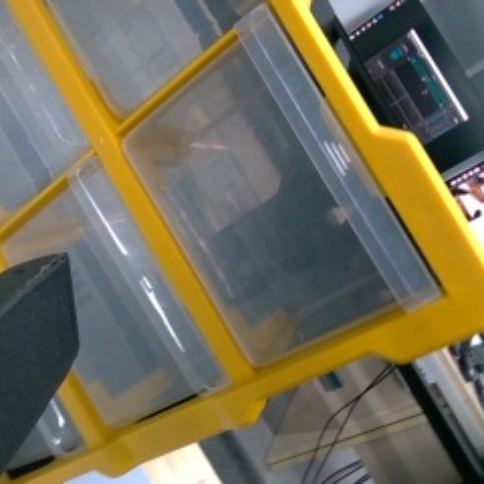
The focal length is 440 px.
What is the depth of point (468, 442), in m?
0.987
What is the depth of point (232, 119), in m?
0.171
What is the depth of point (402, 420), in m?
1.326
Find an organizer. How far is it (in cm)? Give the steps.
Location: (144, 364)
Edges: (50, 204), (168, 404)
Span in pixels = √((168 − 50)² + (404 − 204)²) = 232 px
Physical span ≈ 11.2 cm
Depth = focal length × physical span ÷ span in pixels = 440 × 11.2 ÷ 232 = 21.2 cm
